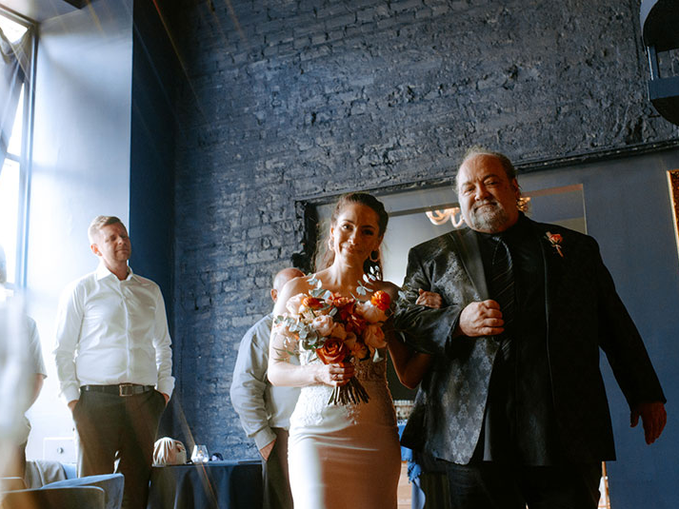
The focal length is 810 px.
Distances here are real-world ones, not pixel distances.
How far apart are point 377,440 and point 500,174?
0.94 metres

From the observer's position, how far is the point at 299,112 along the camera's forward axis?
5.83 meters

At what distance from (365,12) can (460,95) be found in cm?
100

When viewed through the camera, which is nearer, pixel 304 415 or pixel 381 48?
pixel 304 415

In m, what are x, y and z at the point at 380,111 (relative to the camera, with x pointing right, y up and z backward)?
(0.28, 0.98, -5.54)

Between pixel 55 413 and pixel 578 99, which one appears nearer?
pixel 578 99

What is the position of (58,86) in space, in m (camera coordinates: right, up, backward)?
(-2.19, 1.32, -6.33)

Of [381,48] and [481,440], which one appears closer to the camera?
[481,440]

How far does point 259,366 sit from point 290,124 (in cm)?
245

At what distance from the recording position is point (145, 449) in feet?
14.1

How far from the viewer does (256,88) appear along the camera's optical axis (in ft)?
19.8

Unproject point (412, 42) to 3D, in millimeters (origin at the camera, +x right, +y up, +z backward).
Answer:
(504, 1459, -5509)

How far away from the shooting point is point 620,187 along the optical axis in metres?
4.85

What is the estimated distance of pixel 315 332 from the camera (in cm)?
255

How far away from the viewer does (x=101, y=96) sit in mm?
6093

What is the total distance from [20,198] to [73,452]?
1.96 m

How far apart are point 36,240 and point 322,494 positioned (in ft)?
14.3

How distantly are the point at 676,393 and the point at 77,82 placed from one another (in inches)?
187

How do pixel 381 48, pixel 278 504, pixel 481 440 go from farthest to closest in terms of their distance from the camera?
pixel 381 48
pixel 278 504
pixel 481 440

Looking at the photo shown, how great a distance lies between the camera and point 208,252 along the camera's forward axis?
19.7 feet

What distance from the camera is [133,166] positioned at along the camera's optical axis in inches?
230

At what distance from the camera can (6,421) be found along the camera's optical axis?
4093 millimetres

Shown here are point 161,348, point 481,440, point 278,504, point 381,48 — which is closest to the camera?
point 481,440
